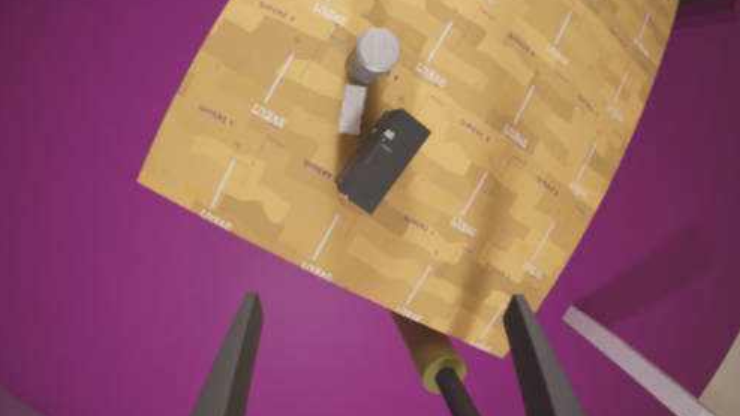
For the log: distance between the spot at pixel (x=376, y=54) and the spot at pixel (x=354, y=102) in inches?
4 inches.
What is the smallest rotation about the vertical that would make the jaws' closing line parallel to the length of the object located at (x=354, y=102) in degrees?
82°.
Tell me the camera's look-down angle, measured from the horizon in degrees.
74°.
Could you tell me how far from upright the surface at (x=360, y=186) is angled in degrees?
90°.
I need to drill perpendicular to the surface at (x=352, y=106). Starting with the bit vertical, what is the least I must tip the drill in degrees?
1°.
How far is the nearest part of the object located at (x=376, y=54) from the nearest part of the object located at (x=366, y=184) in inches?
2 inches.
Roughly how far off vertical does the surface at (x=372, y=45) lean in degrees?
90°.
